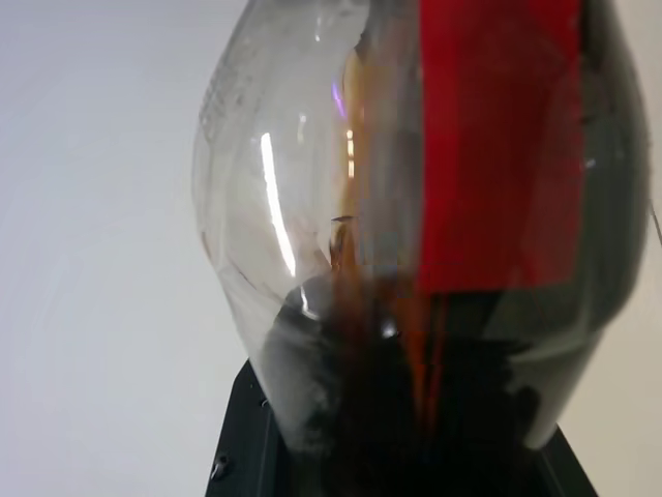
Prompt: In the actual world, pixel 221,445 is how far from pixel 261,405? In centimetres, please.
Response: 0.9 centimetres.

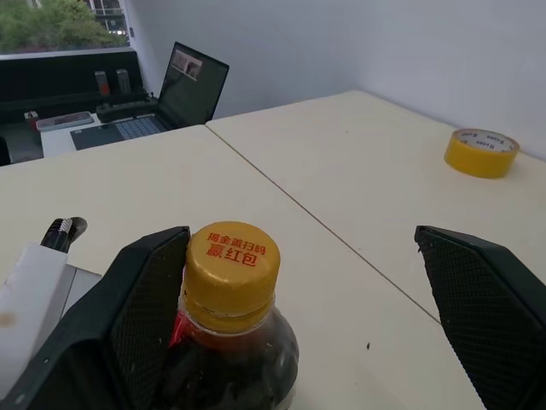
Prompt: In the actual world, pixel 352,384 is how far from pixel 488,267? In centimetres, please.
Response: 21.3 centimetres.

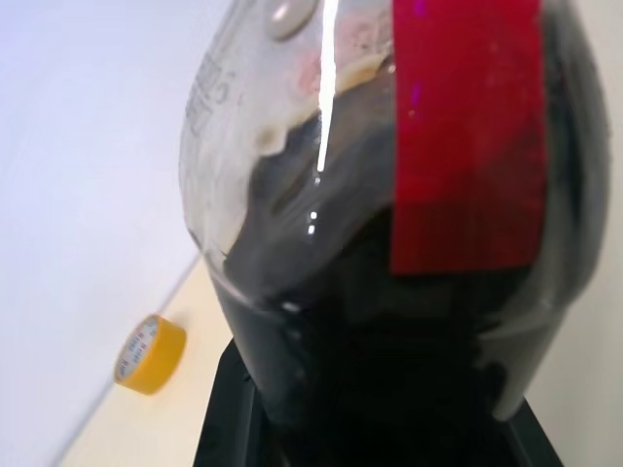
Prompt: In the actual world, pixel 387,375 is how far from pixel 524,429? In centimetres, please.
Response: 2.9 centimetres.

